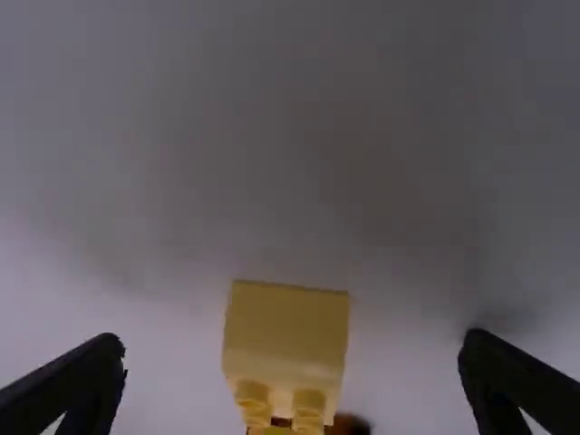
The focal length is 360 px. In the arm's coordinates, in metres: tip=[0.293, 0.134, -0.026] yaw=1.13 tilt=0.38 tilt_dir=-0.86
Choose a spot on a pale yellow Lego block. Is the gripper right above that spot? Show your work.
Pale yellow Lego block: at (285, 331)
Going straight down, the gripper lands at: (293, 352)
Gap right in the image ≈ -0.003 m
Gap up in the image ≈ 0.006 m
Image right, in the arm's axes = (cos(yaw), sin(yaw)) = (cos(1.13), sin(1.13)) = (0.427, 0.904)
Image up, in the arm's axes = (-sin(yaw), cos(yaw)) = (-0.904, 0.427)
Move = gap right × image right + gap up × image up = -0.003 × (0.427, 0.904) + 0.006 × (-0.904, 0.427) = (-0.007, 0.000) m
Goal = tip + move = (0.293, 0.134) + (-0.007, 0.000) = (0.286, 0.134) m
Length of the move = √((-0.007)² + 0.000²) = 0.007 m
Lined up (within 0.02 m)? 0.007 < 0.02, so yes
